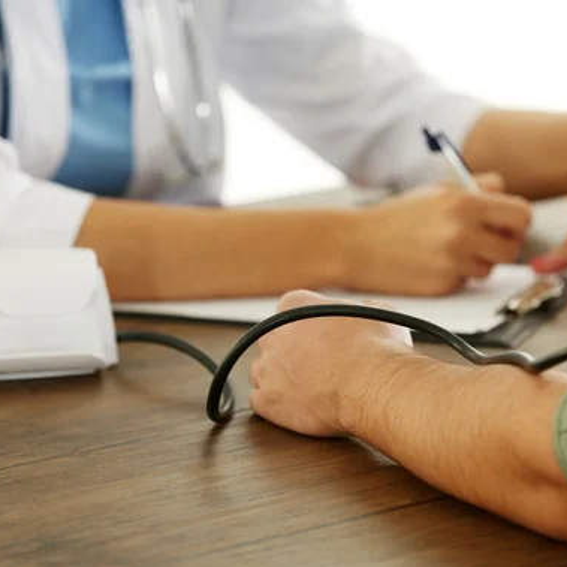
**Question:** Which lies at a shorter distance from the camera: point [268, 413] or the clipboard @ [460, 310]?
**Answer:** Point [268, 413]

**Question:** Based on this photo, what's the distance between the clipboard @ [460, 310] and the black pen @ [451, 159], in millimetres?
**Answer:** 155 mm

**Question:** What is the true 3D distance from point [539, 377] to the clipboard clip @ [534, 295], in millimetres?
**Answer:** 288 mm

